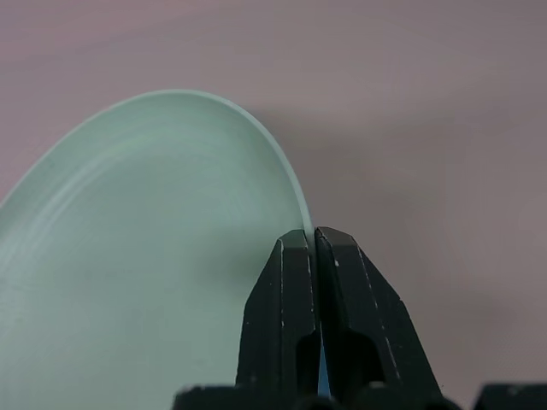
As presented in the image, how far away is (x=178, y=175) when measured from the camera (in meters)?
0.154

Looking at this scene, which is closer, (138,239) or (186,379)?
(186,379)

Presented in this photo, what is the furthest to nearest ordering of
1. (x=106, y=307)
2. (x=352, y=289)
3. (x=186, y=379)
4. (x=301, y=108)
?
(x=301, y=108), (x=106, y=307), (x=186, y=379), (x=352, y=289)

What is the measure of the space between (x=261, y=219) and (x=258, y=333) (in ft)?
0.210

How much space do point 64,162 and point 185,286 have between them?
4.16 inches

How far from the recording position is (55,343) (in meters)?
0.153

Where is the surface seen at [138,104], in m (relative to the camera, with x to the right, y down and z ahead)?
(-0.062, -0.049, 0.163)

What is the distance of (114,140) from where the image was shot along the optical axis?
0.173 metres

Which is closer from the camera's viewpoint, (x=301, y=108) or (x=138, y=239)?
(x=138, y=239)

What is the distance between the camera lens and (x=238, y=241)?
0.421 feet

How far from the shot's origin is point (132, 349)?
0.428 ft

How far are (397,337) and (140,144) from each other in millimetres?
148

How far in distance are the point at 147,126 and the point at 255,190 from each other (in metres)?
0.073

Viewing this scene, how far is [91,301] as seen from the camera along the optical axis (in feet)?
0.499

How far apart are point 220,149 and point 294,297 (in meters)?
0.088

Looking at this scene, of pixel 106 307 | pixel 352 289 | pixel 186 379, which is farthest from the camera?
pixel 106 307

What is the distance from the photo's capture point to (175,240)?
144mm

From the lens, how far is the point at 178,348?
0.122 metres

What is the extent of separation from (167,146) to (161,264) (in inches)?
2.20

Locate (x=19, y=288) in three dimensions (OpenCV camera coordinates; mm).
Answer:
(-128, 43, 173)

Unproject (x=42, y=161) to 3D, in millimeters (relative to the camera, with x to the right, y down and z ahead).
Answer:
(-120, -24, 179)

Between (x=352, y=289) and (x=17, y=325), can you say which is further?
(x=17, y=325)

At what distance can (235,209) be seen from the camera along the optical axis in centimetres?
13.2
